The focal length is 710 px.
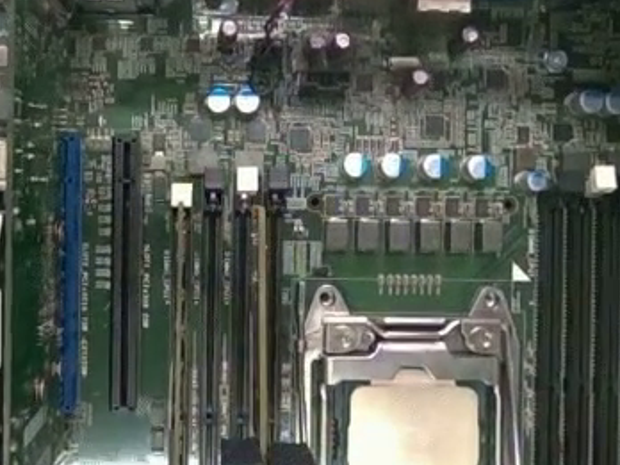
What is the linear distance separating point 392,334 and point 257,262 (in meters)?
0.051

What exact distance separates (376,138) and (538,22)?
70 millimetres

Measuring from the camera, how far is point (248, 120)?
237mm

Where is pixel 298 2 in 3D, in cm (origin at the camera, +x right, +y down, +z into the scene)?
(-0.4, -7.6, 23.3)

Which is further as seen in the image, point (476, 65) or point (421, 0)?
point (476, 65)

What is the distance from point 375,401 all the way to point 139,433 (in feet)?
0.260

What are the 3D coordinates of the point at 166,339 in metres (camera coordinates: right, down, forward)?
(-0.048, 0.036, 0.235)

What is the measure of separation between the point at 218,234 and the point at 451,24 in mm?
102

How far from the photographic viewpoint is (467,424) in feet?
0.804

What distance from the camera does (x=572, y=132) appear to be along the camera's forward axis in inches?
9.97

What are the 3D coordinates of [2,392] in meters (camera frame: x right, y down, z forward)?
(-0.073, 0.039, 0.162)

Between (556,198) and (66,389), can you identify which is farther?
(556,198)

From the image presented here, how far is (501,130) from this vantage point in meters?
0.250

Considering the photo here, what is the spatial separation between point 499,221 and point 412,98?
5.0cm

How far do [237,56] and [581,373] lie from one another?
158 mm

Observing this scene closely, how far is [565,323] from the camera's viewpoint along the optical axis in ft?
0.839

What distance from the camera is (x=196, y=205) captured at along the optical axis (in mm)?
232

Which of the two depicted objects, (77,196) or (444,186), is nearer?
(77,196)

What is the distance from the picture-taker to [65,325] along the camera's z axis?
0.722 feet

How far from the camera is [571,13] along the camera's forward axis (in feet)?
0.830

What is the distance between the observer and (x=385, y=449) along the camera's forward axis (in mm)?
241
